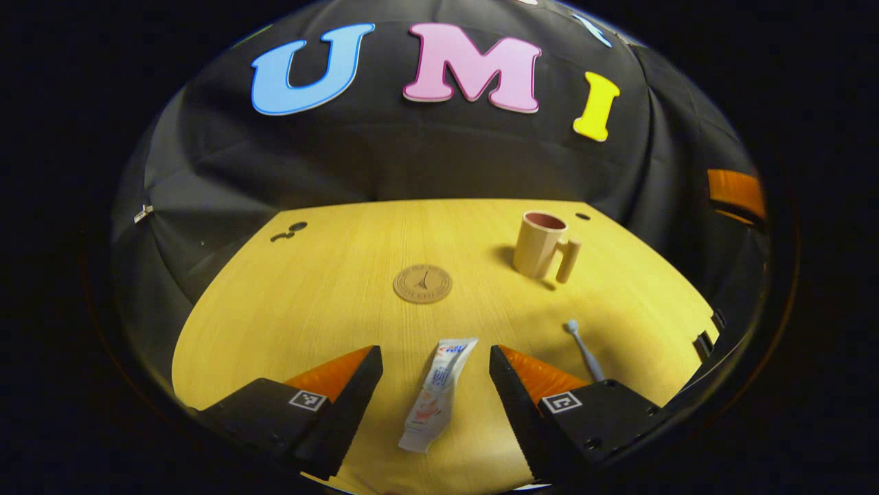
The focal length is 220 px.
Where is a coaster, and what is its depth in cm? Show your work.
Position in the image: (422, 282)
Endpoints: (393, 284), (451, 284)
Apparent span = 451 − 393 = 58 px
Physical span ≈ 9.2 cm
Depth = focal length × physical span ÷ apparent span = 220 × 9.2 ÷ 58 = 34.9 cm
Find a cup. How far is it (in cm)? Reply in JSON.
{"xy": [541, 229], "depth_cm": 30.1}
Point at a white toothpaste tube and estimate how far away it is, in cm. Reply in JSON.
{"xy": [443, 380], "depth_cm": 18.1}
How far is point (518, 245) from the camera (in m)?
0.364
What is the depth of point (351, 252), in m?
0.409
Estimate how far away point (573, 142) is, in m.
0.520
